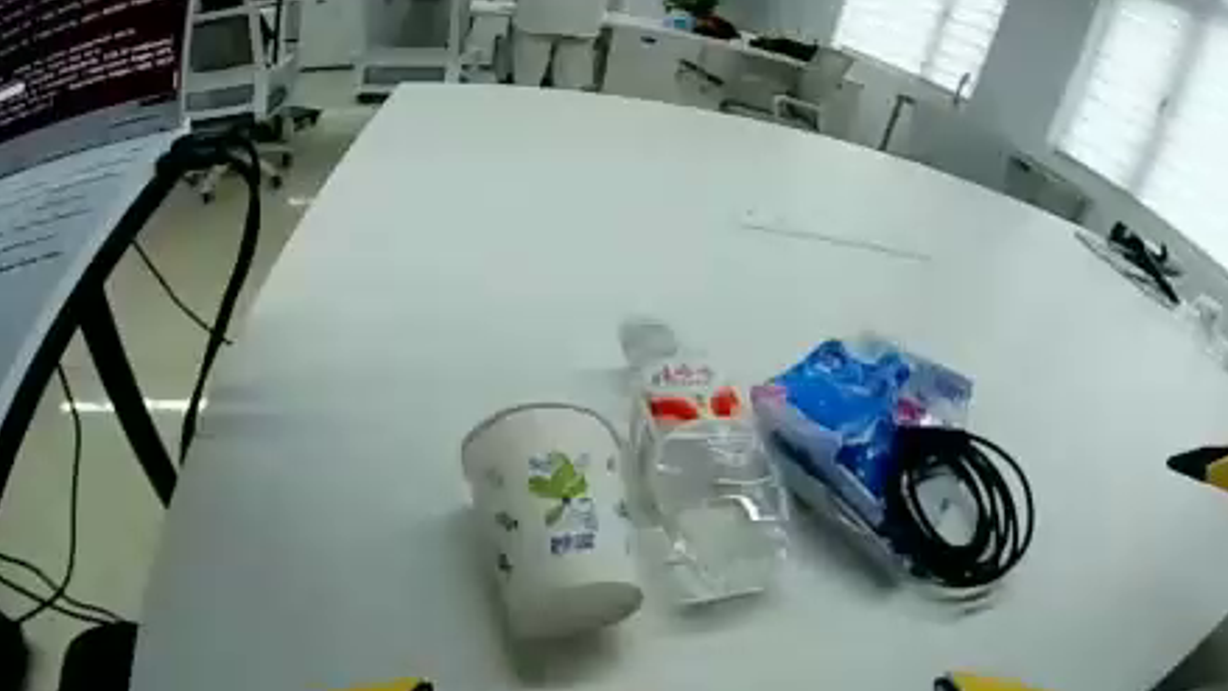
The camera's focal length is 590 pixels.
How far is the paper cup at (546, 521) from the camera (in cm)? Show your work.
True size: about 5.8 cm
Edges: (479, 529), (624, 512)
Size in the image = sqrt((624 - 479)^2 + (529 - 512)^2) = 146 px
Depth = focal length * true size / size in the image = 590 * 5.8 / 146 = 23.4 cm
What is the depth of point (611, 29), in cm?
259.6
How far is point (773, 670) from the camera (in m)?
0.25
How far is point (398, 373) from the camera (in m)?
0.33
